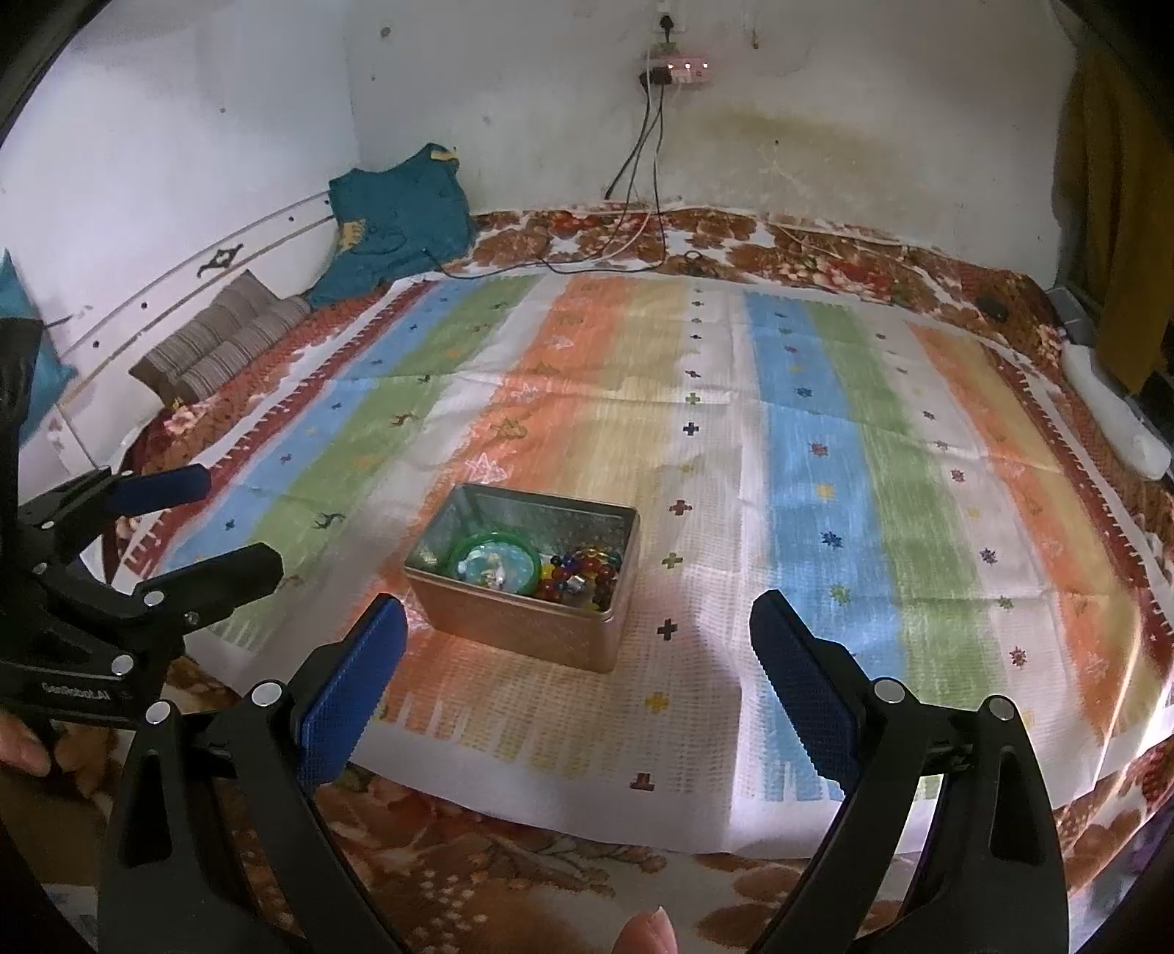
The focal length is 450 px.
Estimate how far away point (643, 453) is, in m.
0.433
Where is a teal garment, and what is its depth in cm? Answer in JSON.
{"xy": [413, 207], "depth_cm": 95.7}
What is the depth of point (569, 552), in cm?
33.8
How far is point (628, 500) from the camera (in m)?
0.390
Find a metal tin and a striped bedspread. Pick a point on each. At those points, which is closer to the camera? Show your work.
Metal tin: pixel (523, 624), depth: about 25.9 cm
Striped bedspread: pixel (850, 455), depth: about 41.1 cm
Compare the depths: 25.9 < 41.1
Closer to the camera: metal tin
